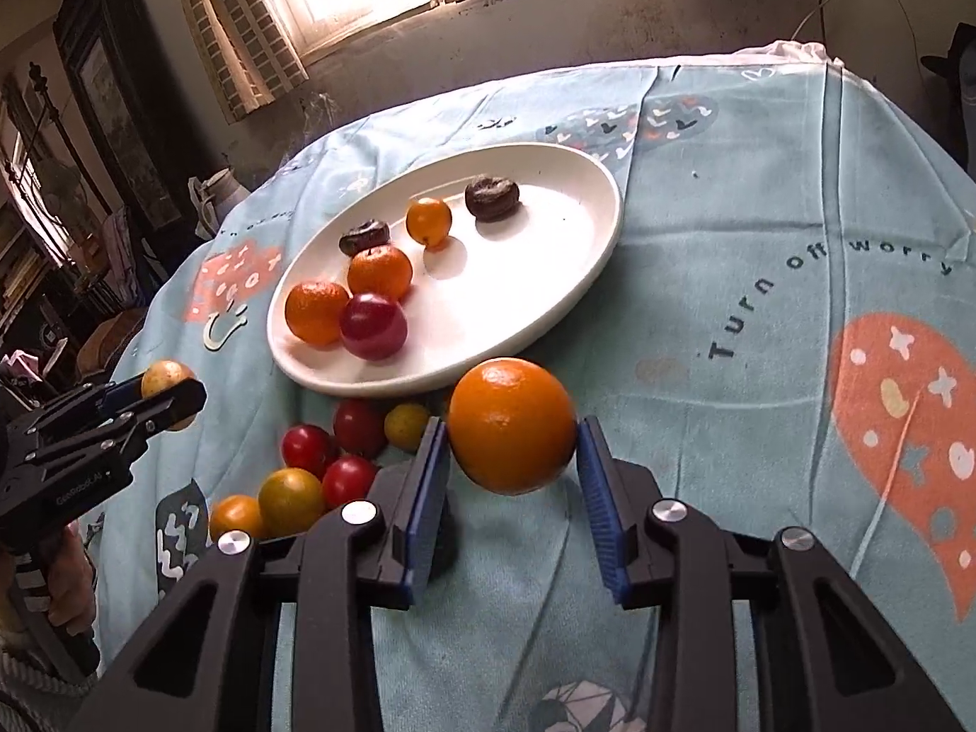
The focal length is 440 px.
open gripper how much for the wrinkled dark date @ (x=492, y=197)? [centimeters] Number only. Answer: 4.0
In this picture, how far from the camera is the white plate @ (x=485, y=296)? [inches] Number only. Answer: 10.5
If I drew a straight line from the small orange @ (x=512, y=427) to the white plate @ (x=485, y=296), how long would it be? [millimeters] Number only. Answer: 163
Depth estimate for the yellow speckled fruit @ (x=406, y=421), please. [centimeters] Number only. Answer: 20.1
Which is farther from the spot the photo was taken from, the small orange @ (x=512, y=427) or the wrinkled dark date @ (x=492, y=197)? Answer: wrinkled dark date
